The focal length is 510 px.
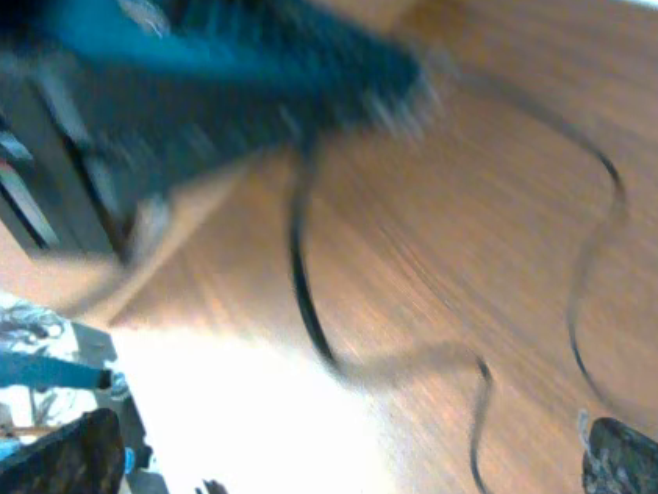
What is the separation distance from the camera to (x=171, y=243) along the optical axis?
81.3 centimetres

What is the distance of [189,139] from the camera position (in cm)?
11.8

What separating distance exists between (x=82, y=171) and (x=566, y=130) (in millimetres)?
550

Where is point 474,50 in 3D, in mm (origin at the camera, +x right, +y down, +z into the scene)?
(199, -267, 682)

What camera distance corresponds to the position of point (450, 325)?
517mm

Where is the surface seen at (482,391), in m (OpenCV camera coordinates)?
(0.145, 0.137, 0.470)

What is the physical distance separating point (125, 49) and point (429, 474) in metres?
0.458

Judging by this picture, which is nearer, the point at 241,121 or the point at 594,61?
the point at 241,121

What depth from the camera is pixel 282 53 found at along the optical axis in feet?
0.415

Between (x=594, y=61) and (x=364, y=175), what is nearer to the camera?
(x=594, y=61)

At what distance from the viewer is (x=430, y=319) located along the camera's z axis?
1.749ft

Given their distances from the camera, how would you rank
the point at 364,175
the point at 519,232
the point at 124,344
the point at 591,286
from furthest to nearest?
the point at 124,344
the point at 364,175
the point at 519,232
the point at 591,286

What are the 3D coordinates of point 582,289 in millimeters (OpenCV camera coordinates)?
(240, 41, 465)

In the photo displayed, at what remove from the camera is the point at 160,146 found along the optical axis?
11.8cm

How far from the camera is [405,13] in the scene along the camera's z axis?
79.1 cm

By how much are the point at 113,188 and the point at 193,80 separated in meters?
0.036

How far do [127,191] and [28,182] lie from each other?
22 mm

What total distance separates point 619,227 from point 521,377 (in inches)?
6.85

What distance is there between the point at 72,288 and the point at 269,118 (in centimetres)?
74.7

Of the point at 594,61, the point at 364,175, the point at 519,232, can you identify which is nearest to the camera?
the point at 519,232

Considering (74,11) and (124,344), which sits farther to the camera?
(124,344)

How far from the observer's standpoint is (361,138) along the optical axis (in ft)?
2.354

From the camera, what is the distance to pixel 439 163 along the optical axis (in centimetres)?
62.3
